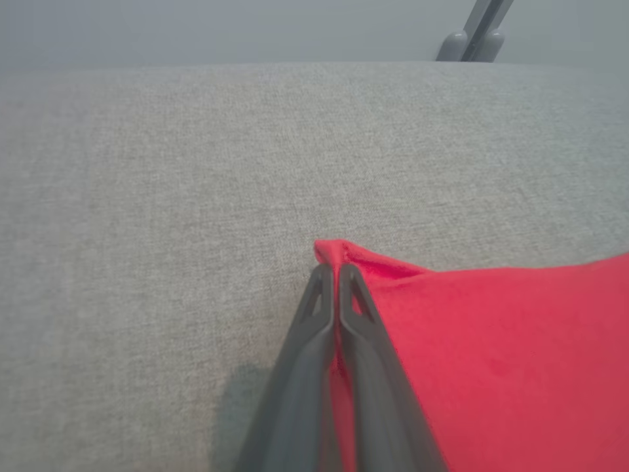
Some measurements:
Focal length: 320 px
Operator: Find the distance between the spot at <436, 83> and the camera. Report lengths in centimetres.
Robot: Roughly 20 centimetres.
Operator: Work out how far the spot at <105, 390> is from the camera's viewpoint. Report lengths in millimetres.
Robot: Roughly 98 millimetres.
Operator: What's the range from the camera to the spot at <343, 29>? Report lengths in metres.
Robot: Roughly 0.44 metres.
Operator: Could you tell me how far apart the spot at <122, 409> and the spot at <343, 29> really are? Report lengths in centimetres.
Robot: Roughly 49 centimetres.
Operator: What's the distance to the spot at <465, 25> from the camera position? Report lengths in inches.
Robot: Roughly 19 inches.
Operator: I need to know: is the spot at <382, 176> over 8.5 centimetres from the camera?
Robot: Yes.
